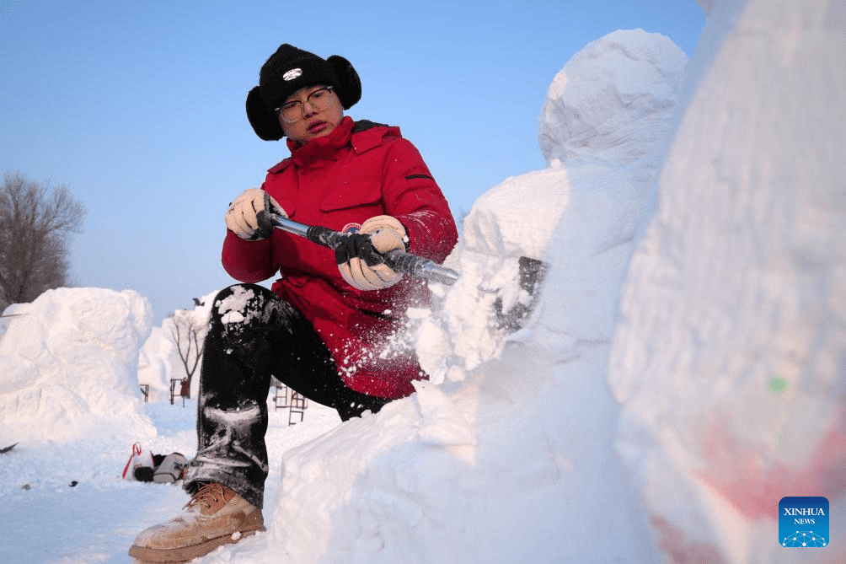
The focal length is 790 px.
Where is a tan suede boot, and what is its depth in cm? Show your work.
Pixel: (199, 527)
Opposite edges: (131, 555), (254, 507)
Apparent span = √((254 − 131)² + (555 − 507)²) = 132 px
True span ≈ 25.2 cm
Depth = focal length × true span ÷ apparent span = 790 × 25.2 ÷ 132 = 150.8 cm
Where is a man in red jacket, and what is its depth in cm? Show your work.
Pixel: (311, 290)
Opposite edges: (206, 552), (358, 77)
Apparent span = √((358 − 206)² + (552 − 77)²) = 499 px
True span ≈ 113.1 cm
Depth = focal length × true span ÷ apparent span = 790 × 113.1 ÷ 499 = 179.1 cm
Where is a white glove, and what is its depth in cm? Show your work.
Pixel: (365, 256)
Opposite edges: (353, 287), (393, 217)
Apparent span = √((393 − 353)² + (287 − 217)²) = 81 px
True span ≈ 15.5 cm
Depth = focal length × true span ÷ apparent span = 790 × 15.5 ÷ 81 = 151.2 cm
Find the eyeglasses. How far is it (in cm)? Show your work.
Pixel: (299, 107)
Opposite edges: (279, 116), (334, 88)
Apparent span = √((334 − 279)² + (116 − 88)²) = 62 px
True span ≈ 15.3 cm
Depth = focal length × true span ÷ apparent span = 790 × 15.3 ÷ 62 = 195.0 cm
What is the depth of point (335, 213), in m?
1.871
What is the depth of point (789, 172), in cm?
87.6
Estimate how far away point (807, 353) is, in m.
0.849
